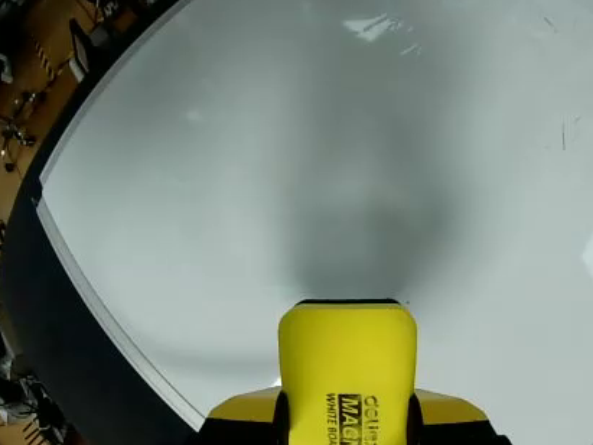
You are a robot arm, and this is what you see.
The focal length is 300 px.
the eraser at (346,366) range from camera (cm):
8.8
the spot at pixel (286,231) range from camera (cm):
17.9
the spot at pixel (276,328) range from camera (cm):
17.6
